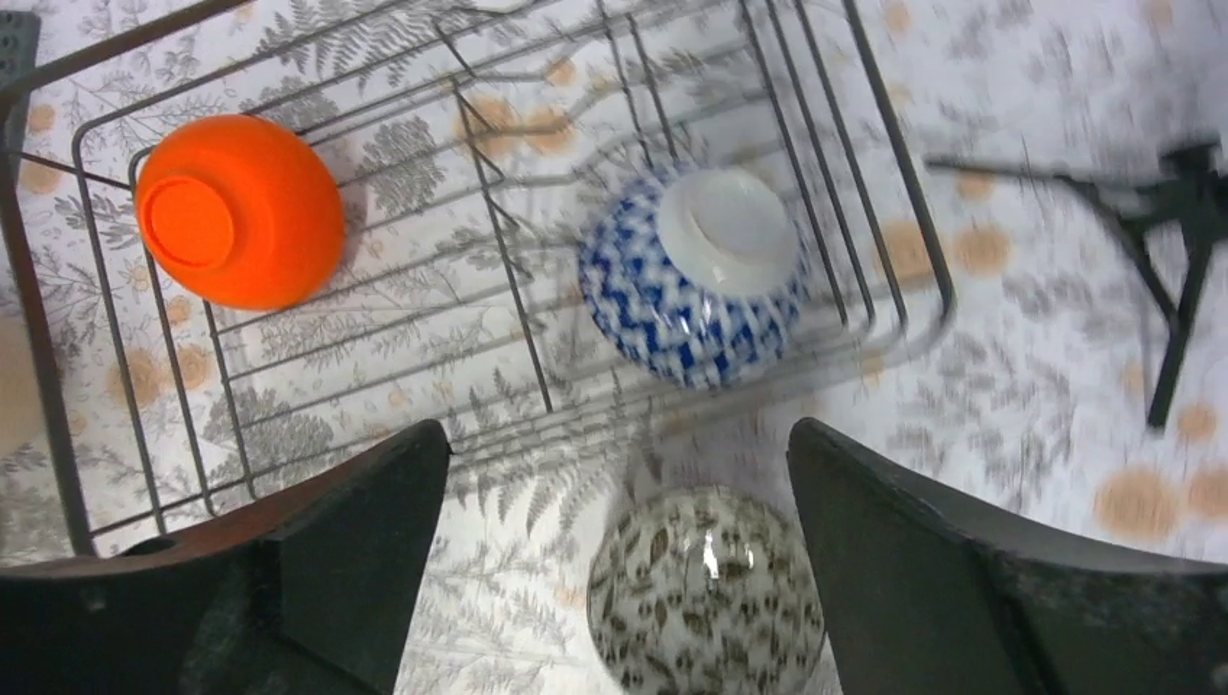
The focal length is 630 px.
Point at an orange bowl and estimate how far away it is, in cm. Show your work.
Pixel: (241, 213)
Edge pixels: (239, 115), (239, 307)
Size in the image = 307 - 115 = 192 px
Real size ~ 10.4 cm
Depth = focal length * real size / size in the image = 630 * 10.4 / 192 = 34.1 cm
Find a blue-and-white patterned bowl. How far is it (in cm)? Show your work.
Pixel: (692, 254)
Edge pixels: (611, 205), (787, 341)
Size in the image = sqrt((787 - 611)**2 + (341 - 205)**2) = 222 px
Real size ~ 10.0 cm
Depth = focal length * real size / size in the image = 630 * 10.0 / 222 = 28.4 cm
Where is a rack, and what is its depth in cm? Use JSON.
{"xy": [480, 119], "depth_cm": 39.0}
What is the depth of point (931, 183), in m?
0.355
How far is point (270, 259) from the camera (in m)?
0.336
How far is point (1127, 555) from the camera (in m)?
0.075
